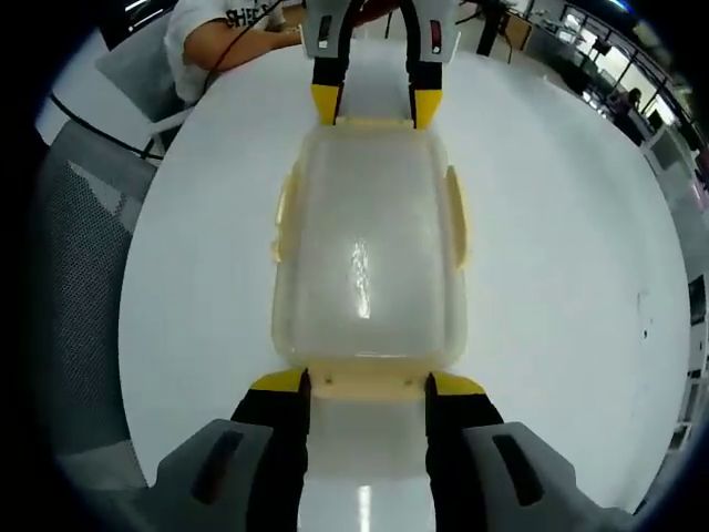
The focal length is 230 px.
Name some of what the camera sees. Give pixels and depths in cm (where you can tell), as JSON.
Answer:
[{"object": "container", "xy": [366, 255], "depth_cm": 13.9}, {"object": "white shirt", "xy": [180, 47]}]

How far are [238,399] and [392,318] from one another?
11.0 cm

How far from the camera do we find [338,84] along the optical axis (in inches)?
4.94

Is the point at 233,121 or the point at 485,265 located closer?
the point at 485,265

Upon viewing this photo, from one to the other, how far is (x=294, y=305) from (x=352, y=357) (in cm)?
4.5

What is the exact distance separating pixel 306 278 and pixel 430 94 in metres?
0.15

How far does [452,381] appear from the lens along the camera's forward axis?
0.293 feet

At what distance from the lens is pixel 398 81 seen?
7.84 inches

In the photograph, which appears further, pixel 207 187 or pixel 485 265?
pixel 207 187

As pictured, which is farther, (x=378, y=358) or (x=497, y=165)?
(x=497, y=165)

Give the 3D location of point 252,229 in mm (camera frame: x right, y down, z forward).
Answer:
(-76, -27, 147)

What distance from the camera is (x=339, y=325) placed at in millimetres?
128

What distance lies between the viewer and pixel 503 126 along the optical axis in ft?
0.59

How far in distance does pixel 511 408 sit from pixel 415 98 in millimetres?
221

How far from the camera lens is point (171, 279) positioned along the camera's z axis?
0.451 feet

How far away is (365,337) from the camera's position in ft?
0.41

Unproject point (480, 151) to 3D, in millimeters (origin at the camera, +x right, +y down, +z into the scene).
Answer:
(101, -102, 167)

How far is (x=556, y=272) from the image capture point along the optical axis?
0.449 ft
